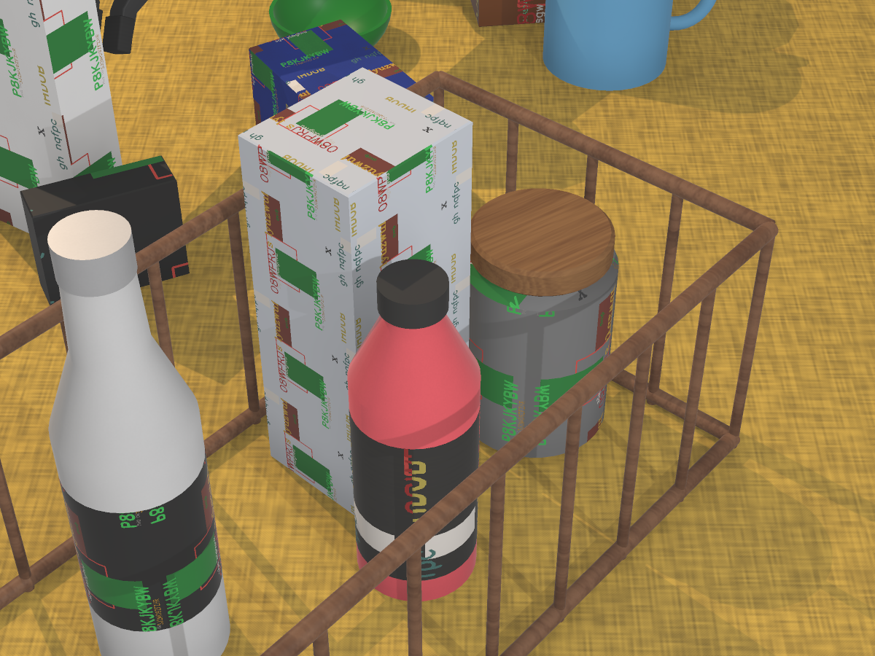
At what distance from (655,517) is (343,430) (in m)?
0.160

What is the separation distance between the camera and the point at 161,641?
0.657m

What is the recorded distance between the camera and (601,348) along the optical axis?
2.459ft

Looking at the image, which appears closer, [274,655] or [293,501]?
[274,655]

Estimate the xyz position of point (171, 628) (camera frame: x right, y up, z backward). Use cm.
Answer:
(-11.5, -13.0, -65.4)

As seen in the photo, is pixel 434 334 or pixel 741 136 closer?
pixel 434 334

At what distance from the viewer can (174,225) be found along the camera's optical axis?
87.5cm

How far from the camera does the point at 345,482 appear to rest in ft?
2.444

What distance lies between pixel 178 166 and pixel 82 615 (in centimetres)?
36.7

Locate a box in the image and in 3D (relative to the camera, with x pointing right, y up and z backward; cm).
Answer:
(332, 240), at (-4.5, 3.7, -64.7)

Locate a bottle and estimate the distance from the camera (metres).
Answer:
(414,427), 0.640 metres

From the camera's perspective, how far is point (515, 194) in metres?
0.751

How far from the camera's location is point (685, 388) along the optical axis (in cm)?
82.6

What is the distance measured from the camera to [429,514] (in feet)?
1.840

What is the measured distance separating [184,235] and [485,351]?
15.8cm

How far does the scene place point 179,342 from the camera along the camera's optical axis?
0.855 m

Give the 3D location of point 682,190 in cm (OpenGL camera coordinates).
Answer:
(11.6, 6.5, -72.0)

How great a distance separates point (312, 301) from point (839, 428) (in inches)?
11.88
